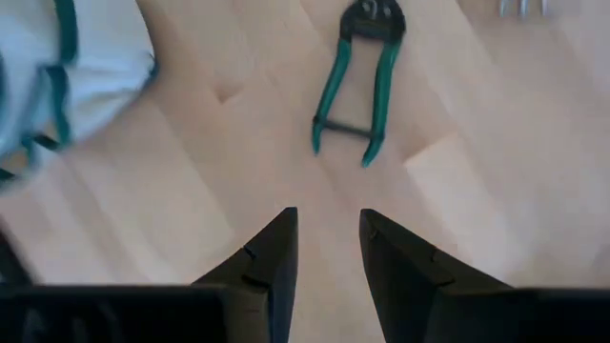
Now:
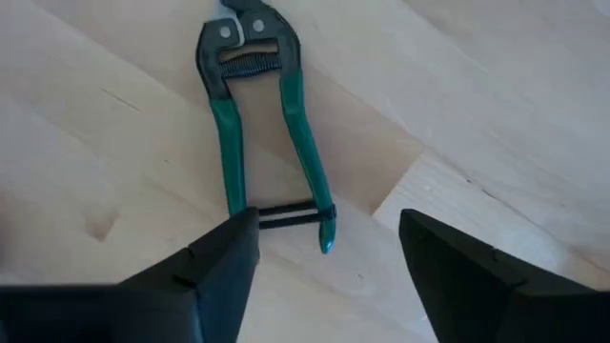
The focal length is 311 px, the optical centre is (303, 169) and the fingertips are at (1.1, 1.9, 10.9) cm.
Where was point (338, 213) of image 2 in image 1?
[384, 144]
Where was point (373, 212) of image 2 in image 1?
[404, 161]
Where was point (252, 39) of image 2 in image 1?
[379, 17]
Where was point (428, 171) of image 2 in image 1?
[452, 147]
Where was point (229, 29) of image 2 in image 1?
[369, 6]
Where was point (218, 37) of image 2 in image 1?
[360, 8]
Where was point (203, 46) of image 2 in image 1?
[349, 10]
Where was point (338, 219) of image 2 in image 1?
[382, 148]
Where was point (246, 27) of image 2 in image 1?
[379, 9]
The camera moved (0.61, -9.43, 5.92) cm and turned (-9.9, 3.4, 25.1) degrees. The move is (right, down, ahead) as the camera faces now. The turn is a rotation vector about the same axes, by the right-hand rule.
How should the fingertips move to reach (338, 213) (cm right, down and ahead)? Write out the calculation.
Match in image 1: (384, 144)
Lens distortion: small
Corrected for the turn = (384, 144) rotated by (9.9, -3.4, -25.1) degrees = (337, 62)
Parallax in y = 62 - 213 = -151 px
Pixels from centre = 62 - 169 = -107 px
Depth = (focal length × move down - pixels from centre × move ahead) / parallax = (311 × (-9.43) - (-107) × 5.92) / (-151) = (-2932.73 - (-633.44)) / (-151) = -2299.29 / (-151) = 15.2 cm
Right of the camera = (x - centre x) × depth / focal length = (338 - 303) × 15.2 / 311 = 1.7 cm
Down from the camera = (y - centre y) × depth / focal length = (213 - 169) × 15.2 / 311 = 2.2 cm
From the fingertips = (right, down, depth) - fingertips = (1.7, 2.2, 15.2) - (1.1, 1.9, 10.9) = (0.6, 0.3, 4.3) cm
Between the fingers? no
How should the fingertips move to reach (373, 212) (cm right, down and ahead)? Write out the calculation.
Match in image 1: (404, 161)
Lens distortion: small
Corrected for the turn = (404, 161) rotated by (9.9, -3.4, -25.1) degrees = (363, 70)
Parallax in y = 70 - 212 = -142 px
Pixels from centre = 70 - 169 = -99 px
Depth = (focal length × move down - pixels from centre × move ahead) / parallax = (311 × (-9.43) - (-99) × 5.92) / (-142) = (-2932.73 - (-586.08)) / (-142) = -2346.65 / (-142) = 16.5 cm
Right of the camera = (x - centre x) × depth / focal length = (373 - 303) × 16.5 / 311 = 3.7 cm
Down from the camera = (y - centre y) × depth / focal length = (212 - 169) × 16.5 / 311 = 2.3 cm
From the fingertips = (right, down, depth) - fingertips = (3.7, 2.3, 16.5) - (1.1, 1.9, 10.9) = (2.6, 0.4, 5.6) cm
Between the fingers? no
